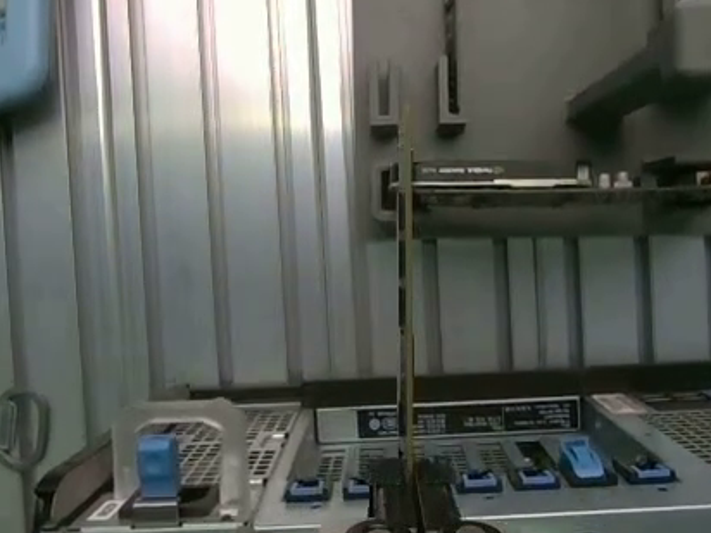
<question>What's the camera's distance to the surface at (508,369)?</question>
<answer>Around 15.1 inches</answer>
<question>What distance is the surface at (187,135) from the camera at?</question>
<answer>Around 15.2 inches</answer>
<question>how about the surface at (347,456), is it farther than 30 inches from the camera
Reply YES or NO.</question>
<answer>NO</answer>
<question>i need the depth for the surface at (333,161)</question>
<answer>Around 15.1 inches</answer>
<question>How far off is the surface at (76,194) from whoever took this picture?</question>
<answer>Around 15.3 inches</answer>
